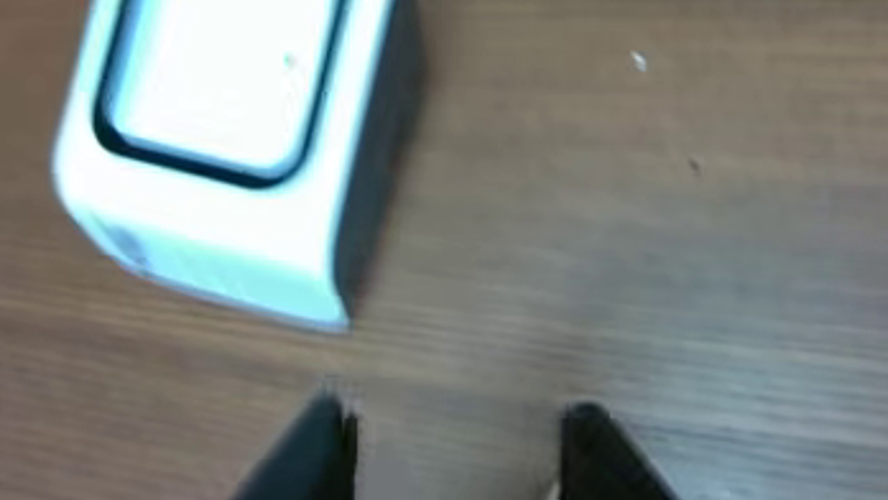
Input: How far would the fingers have to move in a straight line to touch the white barcode scanner? No need to be exact. Reply in plain English.
Output: About 160 mm straight-line.
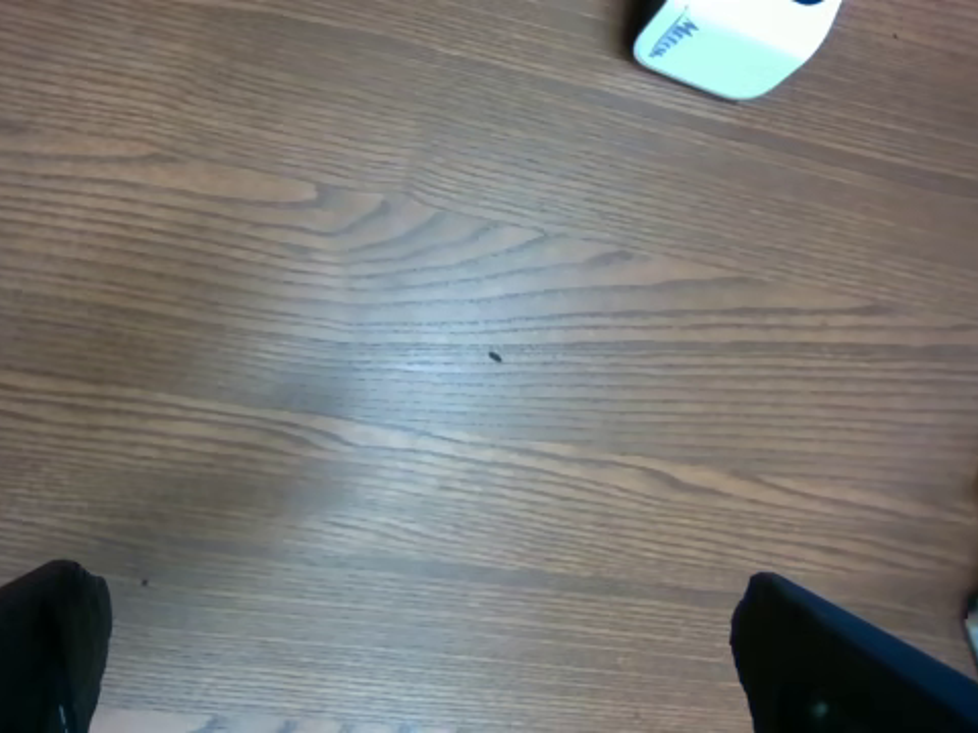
Input: How far would the fingers have to move in a straight line to touch the white scanner? No need to be exact. Reply in plain English.
Output: About 376 mm straight-line.
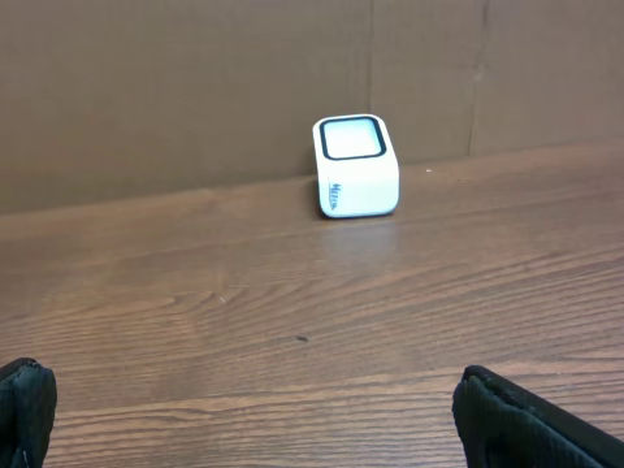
Input: How far would the fingers have to move in a straight line to touch the white scanner? No need to be exact. Reply in plain English.
Output: About 411 mm straight-line.
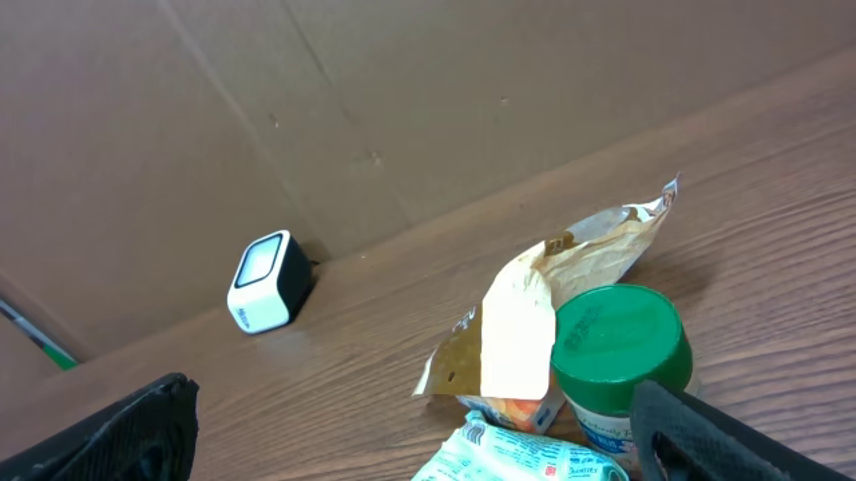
Input: How far would the fingers have to move in a straight line to touch the green-lidded jar? No need to be exact. Reply in plain English.
Output: About 140 mm straight-line.
